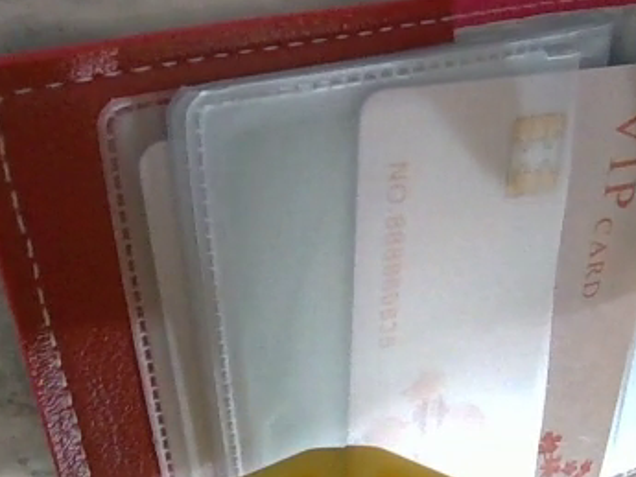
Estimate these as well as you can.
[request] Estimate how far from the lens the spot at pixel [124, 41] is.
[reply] ~7.9 cm
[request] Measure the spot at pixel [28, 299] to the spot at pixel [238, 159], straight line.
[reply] ~2.9 cm
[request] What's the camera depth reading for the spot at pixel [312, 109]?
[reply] ~8.7 cm
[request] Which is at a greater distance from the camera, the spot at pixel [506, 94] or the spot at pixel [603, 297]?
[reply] the spot at pixel [603, 297]
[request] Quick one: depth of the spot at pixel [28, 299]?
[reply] ~8.5 cm
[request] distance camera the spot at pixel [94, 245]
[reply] ~8.6 cm
